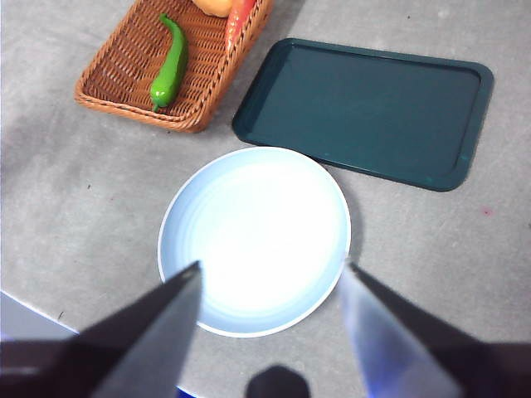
**what correction lines the end effector up with the dark green tray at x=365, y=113? horizontal and vertical
Answer in cm. Use signs: + is right and down.**
[10.4, -0.9]

**Along the approach vector, what's the offset from the TCP to the dark green tray? Answer in cm.**
32.1

**Find the left/right offset of the blue plate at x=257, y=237 relative to the tips of the gripper. Answer in cm. Positive means right.**
-1.6

**If we only count the gripper's forward direction, how far is the blue plate from the fingertips? Answer in cm.**
24.4

